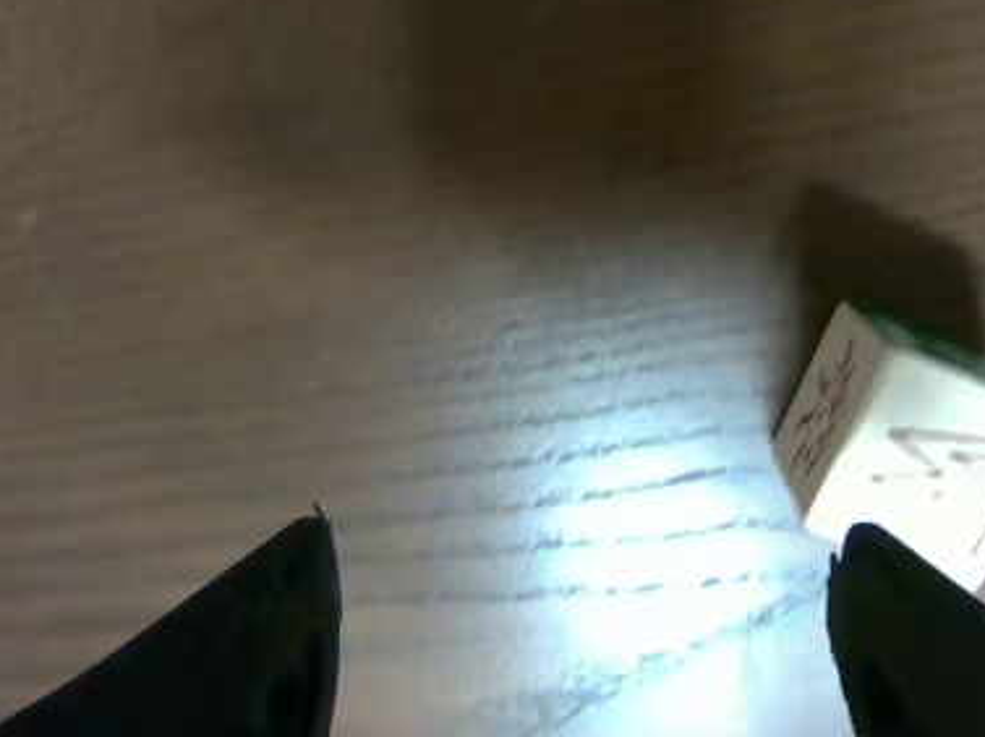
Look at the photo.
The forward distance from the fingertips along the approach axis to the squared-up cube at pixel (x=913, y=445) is 2.8 centimetres.
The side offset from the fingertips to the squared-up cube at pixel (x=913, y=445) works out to 4.8 centimetres right.
